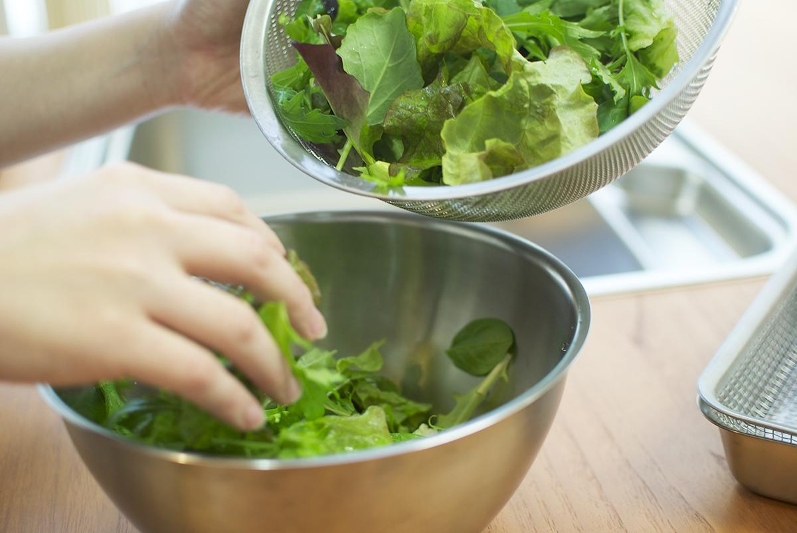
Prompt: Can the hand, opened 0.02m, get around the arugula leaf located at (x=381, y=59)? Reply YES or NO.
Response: NO

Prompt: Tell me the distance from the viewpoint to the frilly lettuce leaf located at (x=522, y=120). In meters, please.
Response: 0.418

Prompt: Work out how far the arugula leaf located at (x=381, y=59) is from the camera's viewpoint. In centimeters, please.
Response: 44.1

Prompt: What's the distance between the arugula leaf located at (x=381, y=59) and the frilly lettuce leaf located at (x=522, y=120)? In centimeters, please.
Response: 7.7

